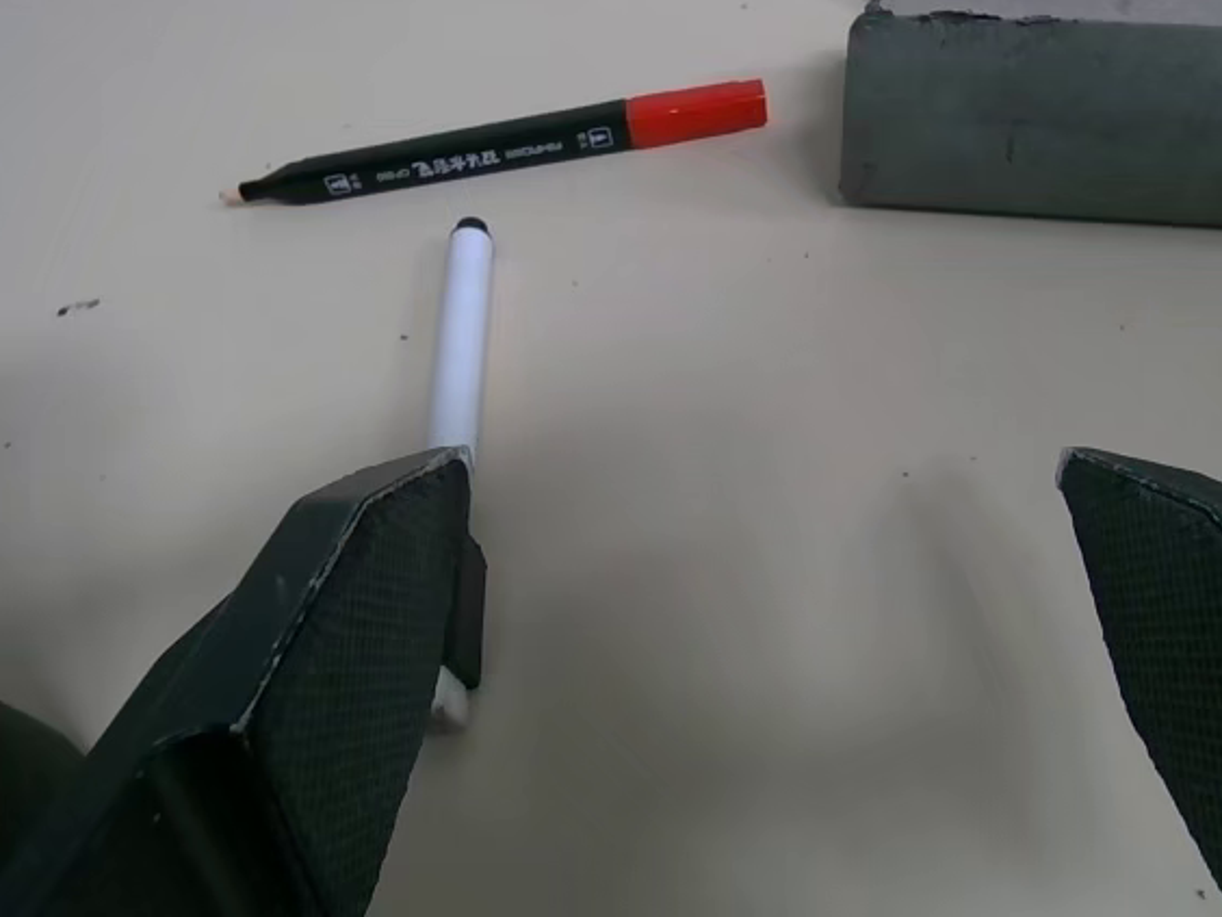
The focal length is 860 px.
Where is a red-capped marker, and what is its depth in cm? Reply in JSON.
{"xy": [655, 120], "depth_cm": 19.0}
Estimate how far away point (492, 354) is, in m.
0.159
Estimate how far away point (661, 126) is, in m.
0.191
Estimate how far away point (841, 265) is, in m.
0.164
